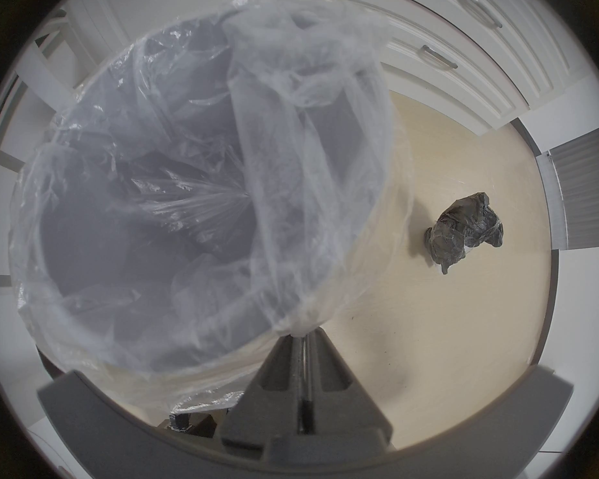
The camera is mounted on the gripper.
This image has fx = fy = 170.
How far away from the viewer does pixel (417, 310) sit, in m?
About 0.279 m.

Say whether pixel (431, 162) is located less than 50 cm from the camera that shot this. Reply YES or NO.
YES.

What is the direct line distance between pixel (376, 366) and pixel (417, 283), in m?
About 0.186 m.

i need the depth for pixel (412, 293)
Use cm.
About 28.0 cm.

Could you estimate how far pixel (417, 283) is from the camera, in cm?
About 28.3 cm.

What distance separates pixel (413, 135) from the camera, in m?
About 0.315 m.

